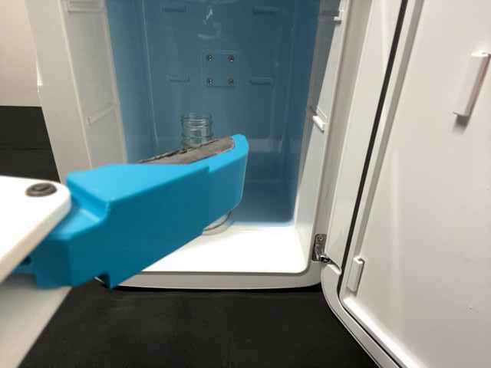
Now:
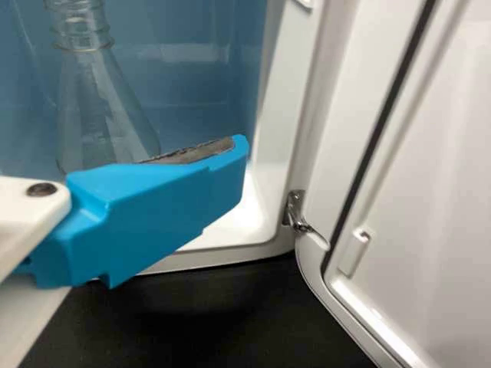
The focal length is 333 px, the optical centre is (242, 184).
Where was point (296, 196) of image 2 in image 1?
[320, 239]
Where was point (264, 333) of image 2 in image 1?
[296, 335]
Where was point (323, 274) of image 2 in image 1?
[338, 295]
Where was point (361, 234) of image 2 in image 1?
[359, 259]
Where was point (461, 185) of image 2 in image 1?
[402, 221]
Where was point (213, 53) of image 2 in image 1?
[270, 145]
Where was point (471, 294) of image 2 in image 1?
[417, 290]
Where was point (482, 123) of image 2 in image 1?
[404, 187]
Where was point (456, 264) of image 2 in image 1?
[408, 271]
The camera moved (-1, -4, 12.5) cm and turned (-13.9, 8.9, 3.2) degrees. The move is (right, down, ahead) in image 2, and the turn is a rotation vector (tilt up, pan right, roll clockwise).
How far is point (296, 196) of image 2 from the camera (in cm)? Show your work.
Same point in image 1: (320, 239)
Lens distortion: small
With the camera's turn undone = (320, 239) rotated by (13.9, -8.9, -3.2) degrees = (267, 154)
Shift in y = 154 - 196 = -42 px
Pixels from centre = 154 - 184 = -30 px
Depth = (focal length × move down - pixels from centre × move ahead) / shift = (333 × (-4) - (-30) × 12.5) / (-42) = (-1332 - (-375)) / (-42) = -957 / (-42) = 22.8 cm
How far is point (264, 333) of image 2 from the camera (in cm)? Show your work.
Same point in image 1: (296, 335)
Lens distortion: small
With the camera's turn undone = (296, 335) rotated by (13.9, -8.9, -3.2) degrees = (247, 243)
Shift in y = 243 - 333 = -90 px
Pixels from centre = 243 - 184 = 59 px
Depth = (focal length × move down - pixels from centre × move ahead) / shift = (333 × (-4) - 59 × 12.5) / (-90) = (-1332 - 737.5) / (-90) = -2069.5 / (-90) = 23.0 cm
